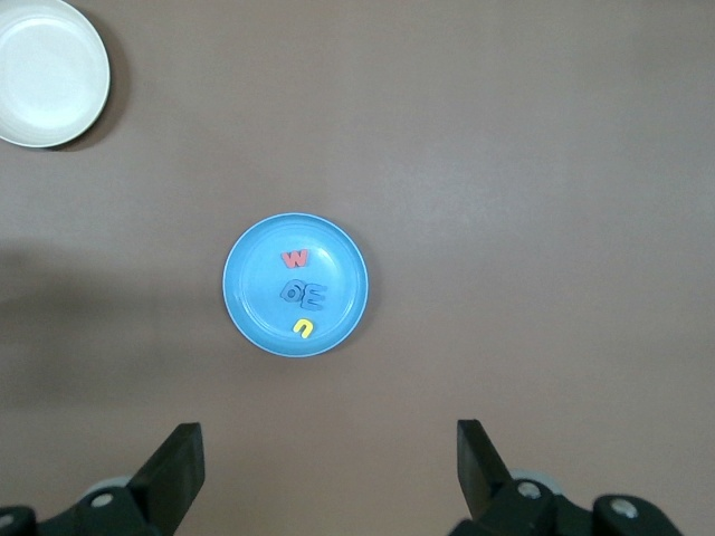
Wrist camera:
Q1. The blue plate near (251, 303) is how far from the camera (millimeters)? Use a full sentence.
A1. Along the camera's viewing axis, the blue plate near (251, 303) is 608 millimeters out.

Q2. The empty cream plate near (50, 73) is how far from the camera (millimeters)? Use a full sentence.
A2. Along the camera's viewing axis, the empty cream plate near (50, 73) is 584 millimeters out.

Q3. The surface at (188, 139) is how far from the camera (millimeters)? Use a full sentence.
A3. Along the camera's viewing axis, the surface at (188, 139) is 598 millimeters out.

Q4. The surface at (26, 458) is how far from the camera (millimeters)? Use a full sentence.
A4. Along the camera's viewing axis, the surface at (26, 458) is 630 millimeters out.

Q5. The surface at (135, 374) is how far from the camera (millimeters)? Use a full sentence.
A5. Along the camera's viewing axis, the surface at (135, 374) is 622 millimeters out.

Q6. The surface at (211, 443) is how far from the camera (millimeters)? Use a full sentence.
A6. Along the camera's viewing axis, the surface at (211, 443) is 629 millimeters out.

